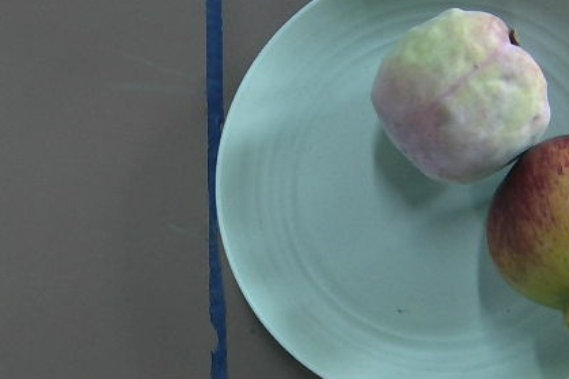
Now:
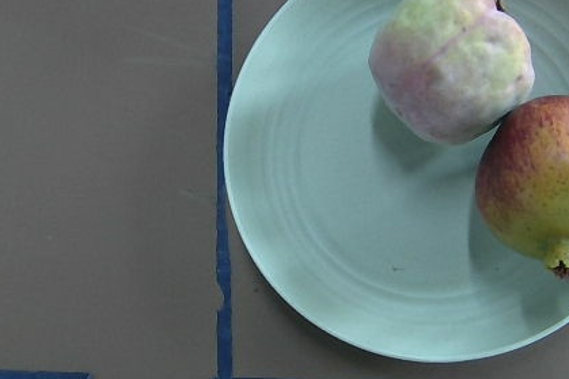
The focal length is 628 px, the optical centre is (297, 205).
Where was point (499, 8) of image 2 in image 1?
[512, 42]
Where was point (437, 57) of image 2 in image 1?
[447, 97]
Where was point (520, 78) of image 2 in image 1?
[537, 117]
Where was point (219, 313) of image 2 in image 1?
[213, 354]
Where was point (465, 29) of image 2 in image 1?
[477, 66]
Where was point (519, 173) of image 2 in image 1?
[537, 224]
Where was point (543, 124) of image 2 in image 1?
[563, 171]
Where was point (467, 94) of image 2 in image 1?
[480, 136]
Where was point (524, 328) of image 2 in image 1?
[539, 377]
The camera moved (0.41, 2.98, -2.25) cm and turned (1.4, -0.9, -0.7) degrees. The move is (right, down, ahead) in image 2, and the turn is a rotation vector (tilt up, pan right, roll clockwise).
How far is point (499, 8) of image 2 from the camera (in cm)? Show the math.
In image 1: (512, 42)
Lens distortion: small
Without the rotation = (512, 42) rotated by (-1.4, 0.9, 0.7) degrees = (524, 60)
Disparity in y = 60 - 8 = 52 px
Pixels from centre = 60 - 205 = -145 px
Depth = (focal length * move down - pixels from centre * move ahead) / disparity = (628 * 2.98 - (-145) * (-2.25)) / 52 = (1871.44 - 326.25) / 52 = 1545.19 / 52 = 29.7 cm
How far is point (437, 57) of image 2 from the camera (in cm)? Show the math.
In image 1: (447, 97)
Lens distortion: small
Without the rotation = (447, 97) rotated by (-1.4, 0.9, 0.7) degrees = (458, 114)
Disparity in y = 114 - 57 = 57 px
Pixels from centre = 114 - 205 = -91 px
Depth = (focal length * move down - pixels from centre * move ahead) / disparity = (628 * 2.98 - (-91) * (-2.25)) / 57 = (1871.44 - 204.75) / 57 = 1666.69 / 57 = 29.2 cm
